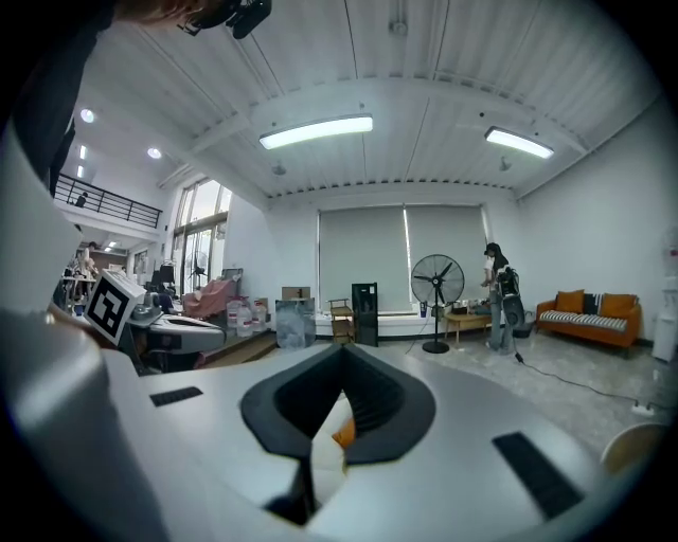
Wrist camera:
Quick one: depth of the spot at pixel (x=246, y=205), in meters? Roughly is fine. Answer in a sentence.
In camera coordinates, the spot at pixel (x=246, y=205) has a depth of 3.5m.
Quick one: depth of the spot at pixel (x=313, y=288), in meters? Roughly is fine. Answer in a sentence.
In camera coordinates, the spot at pixel (x=313, y=288) has a depth of 3.0m.
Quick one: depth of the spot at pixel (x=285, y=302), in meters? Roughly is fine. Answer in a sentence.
In camera coordinates, the spot at pixel (x=285, y=302) has a depth of 2.4m.
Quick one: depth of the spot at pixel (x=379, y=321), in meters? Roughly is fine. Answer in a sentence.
In camera coordinates, the spot at pixel (x=379, y=321) has a depth of 2.7m.
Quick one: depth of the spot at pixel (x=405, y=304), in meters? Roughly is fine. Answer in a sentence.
In camera coordinates, the spot at pixel (x=405, y=304) has a depth of 2.9m.
